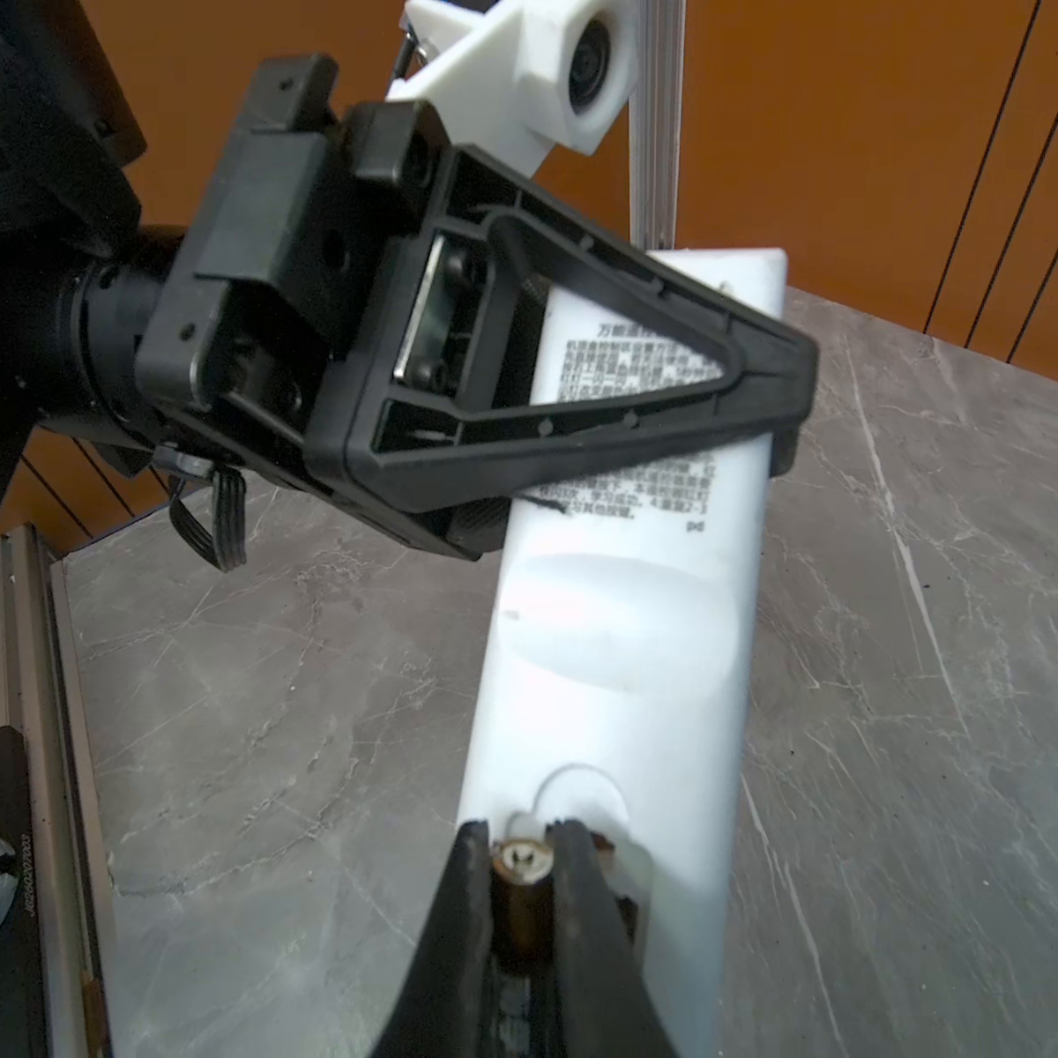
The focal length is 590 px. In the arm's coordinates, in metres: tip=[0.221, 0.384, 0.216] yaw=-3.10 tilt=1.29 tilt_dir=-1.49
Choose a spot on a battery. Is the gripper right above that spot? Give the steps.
Battery: pixel (524, 902)
Where the gripper would land: (526, 851)
Offset right in the image ≈ 0.001 m
Offset up in the image ≈ -0.009 m
Image right, in the arm's axes = (cos(yaw), sin(yaw)) = (cos(-3.10), sin(-3.10)) = (-0.999, -0.042)
Image up, in the arm's axes = (-sin(yaw), cos(yaw)) = (0.042, -0.999)
Move = offset right * image right + offset up * image up = 0.001 * (-0.999, -0.042) + (-0.009) * (0.042, -0.999) = (-0.001, 0.009) m
Goal = tip + move = (0.221, 0.384) + (-0.001, 0.009) = (0.220, 0.393) m
Distance to move = sqrt((-0.001)^2 + 0.009^2) = 0.009 m
Lined up (within 0.02 m)? 0.009 < 0.02, so yes
